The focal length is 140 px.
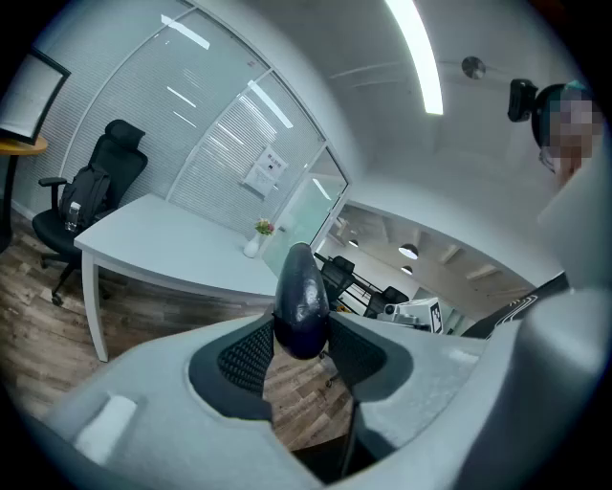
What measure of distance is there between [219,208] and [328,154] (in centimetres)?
172.4

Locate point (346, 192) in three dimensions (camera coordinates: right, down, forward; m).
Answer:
(0.762, -0.955, 2.551)

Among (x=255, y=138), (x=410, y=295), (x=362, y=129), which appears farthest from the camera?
(x=410, y=295)

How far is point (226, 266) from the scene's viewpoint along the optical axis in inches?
28.37

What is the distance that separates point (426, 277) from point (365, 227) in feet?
11.583

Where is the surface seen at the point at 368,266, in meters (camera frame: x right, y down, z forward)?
(2.840, 1.019, 6.172)

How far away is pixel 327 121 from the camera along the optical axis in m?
1.620

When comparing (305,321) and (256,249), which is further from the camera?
(256,249)

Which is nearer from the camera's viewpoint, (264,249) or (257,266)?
(257,266)

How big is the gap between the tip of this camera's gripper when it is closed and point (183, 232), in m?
0.983

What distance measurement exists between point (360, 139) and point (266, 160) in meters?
1.847

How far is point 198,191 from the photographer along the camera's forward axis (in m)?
1.120

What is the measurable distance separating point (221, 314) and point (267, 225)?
45.18 inches

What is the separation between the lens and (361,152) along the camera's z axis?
232.6 centimetres

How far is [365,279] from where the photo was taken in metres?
5.955

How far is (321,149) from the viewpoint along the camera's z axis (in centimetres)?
179.7

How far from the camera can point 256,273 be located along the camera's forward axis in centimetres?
88.0

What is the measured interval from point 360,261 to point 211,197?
6360mm

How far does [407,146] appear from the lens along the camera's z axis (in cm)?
203.8

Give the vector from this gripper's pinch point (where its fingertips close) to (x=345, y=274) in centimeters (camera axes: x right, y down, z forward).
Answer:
(57.0, 38.4, 191.3)

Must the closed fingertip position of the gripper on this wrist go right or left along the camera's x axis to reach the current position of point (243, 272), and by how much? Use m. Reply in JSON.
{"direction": "left", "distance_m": 0.366}

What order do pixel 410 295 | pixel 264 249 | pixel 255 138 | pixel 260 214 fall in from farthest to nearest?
pixel 410 295
pixel 264 249
pixel 260 214
pixel 255 138

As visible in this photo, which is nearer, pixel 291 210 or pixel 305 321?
pixel 305 321

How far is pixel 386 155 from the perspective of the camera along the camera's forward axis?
96.49 inches

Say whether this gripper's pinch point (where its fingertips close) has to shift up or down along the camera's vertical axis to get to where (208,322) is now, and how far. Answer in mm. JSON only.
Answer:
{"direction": "down", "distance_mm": 703}

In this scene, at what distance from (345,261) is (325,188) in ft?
4.006

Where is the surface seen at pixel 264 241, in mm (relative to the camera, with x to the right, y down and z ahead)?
(-538, -31, 1838)
